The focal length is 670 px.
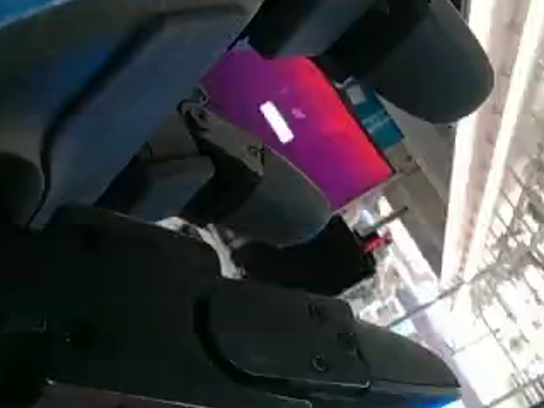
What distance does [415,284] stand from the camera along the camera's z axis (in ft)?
16.244

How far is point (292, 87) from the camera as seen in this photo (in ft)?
5.921

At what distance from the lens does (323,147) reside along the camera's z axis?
1768mm

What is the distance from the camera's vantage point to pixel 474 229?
5.149 metres

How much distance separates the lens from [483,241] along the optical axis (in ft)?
16.945

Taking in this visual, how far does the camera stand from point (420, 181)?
5224 mm

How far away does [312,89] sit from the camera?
181.0cm
